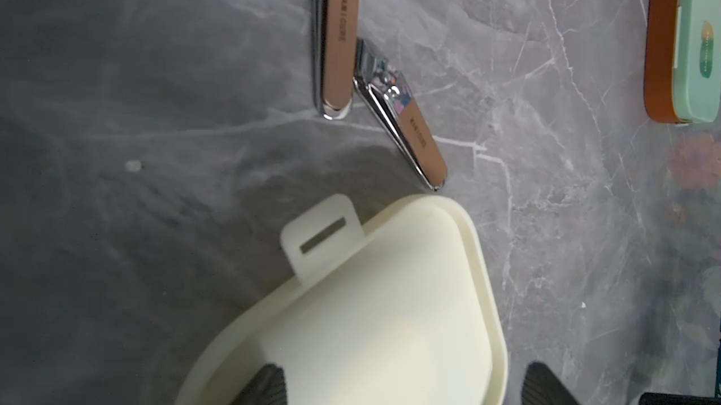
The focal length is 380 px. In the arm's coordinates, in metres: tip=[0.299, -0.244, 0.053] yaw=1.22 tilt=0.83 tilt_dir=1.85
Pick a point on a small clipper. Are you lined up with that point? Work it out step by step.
Small clipper: at (378, 79)
Where the gripper would land, going straight down: (346, 339)
Error right in the picture ≈ 0.012 m
Error up in the picture ≈ 0.078 m
Picture right, in the arm's axes = (cos(yaw), sin(yaw)) = (cos(1.22), sin(1.22)) = (0.344, 0.939)
Picture up, in the arm's axes = (-sin(yaw), cos(yaw)) = (-0.939, 0.344)
Move = error right × picture right + error up × picture up = 0.012 × (0.344, 0.939) + 0.078 × (-0.939, 0.344) = (-0.069, 0.038) m
Goal = tip + move = (0.299, -0.244) + (-0.069, 0.038) = (0.230, -0.206) m
Distance to move = √((-0.069)² + 0.038²) = 0.079 m
Lined up (within 0.02 m)? 0.079 ≥ 0.02, so no
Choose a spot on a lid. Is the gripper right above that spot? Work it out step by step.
Lid: at (702, 4)
Where the gripper would land, going straight down: (346, 339)
Error right in the picture ≈ 0.299 m
Error up in the picture ≈ 0.165 m
Picture right, in the arm's axes = (cos(yaw), sin(yaw)) = (cos(1.22), sin(1.22)) = (0.344, 0.939)
Picture up, in the arm's axes = (-sin(yaw), cos(yaw)) = (-0.939, 0.344)
Move = error right × picture right + error up × picture up = 0.299 × (0.344, 0.939) + 0.165 × (-0.939, 0.344) = (-0.052, 0.338) m
Goal = tip + move = (0.299, -0.244) + (-0.052, 0.338) = (0.247, 0.094) m
Distance to move = √((-0.052)² + 0.338²) = 0.342 m
Lined up (within 0.02 m)? 0.342 ≥ 0.02, so no
